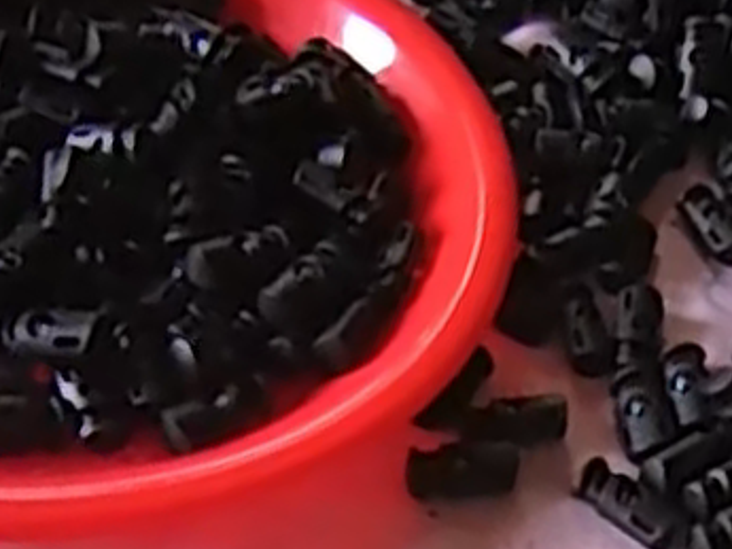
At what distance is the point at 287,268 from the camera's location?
1.220 ft

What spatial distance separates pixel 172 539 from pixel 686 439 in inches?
5.14

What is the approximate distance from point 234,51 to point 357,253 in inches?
3.10

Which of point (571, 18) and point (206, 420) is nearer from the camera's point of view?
point (206, 420)

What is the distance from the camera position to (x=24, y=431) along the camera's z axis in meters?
0.337

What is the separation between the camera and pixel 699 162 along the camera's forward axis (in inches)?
17.23

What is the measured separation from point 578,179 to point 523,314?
0.051 meters

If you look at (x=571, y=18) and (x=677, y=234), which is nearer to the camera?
(x=677, y=234)

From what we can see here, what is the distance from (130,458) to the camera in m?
0.341

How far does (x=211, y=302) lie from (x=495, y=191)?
0.095 m

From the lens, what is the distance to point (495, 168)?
1.373 feet

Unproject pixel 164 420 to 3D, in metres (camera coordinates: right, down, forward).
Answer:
(-0.048, 0.035, 0.344)

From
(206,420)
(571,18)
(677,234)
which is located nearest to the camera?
(206,420)

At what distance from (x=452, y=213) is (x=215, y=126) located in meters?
0.071

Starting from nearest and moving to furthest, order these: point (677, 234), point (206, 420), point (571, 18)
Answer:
point (206, 420)
point (677, 234)
point (571, 18)

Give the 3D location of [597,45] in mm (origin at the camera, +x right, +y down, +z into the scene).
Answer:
(76, -75, 461)

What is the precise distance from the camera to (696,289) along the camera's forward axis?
407 mm

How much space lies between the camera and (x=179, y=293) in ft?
1.208

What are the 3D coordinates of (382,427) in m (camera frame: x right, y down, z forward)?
(0.004, 0.038, 0.353)

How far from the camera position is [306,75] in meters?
0.426

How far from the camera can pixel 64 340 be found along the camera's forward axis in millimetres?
340

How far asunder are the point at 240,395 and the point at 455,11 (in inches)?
7.62
